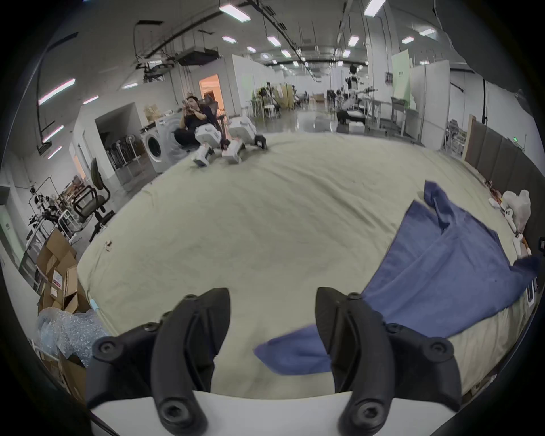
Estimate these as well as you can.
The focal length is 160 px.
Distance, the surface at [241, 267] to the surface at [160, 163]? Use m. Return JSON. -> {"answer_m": 2.61}
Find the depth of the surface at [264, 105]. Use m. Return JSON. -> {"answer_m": 4.77}
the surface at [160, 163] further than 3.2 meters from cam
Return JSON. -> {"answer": false}
